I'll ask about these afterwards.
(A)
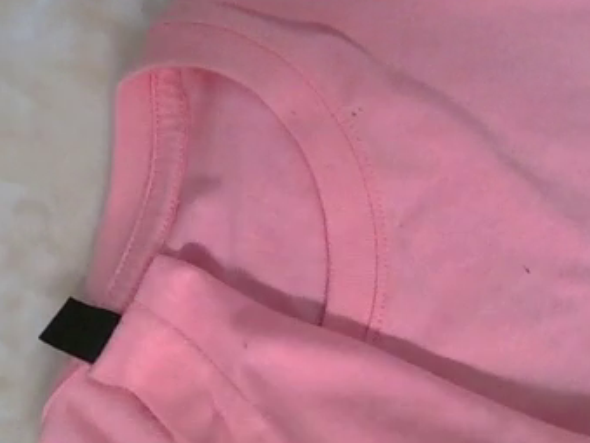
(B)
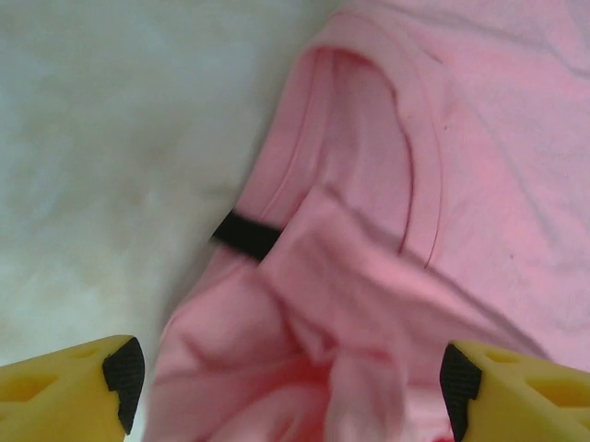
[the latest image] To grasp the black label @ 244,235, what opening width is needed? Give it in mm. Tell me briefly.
About 14 millimeters.
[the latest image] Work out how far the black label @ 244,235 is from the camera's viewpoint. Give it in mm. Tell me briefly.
Close to 144 millimeters.
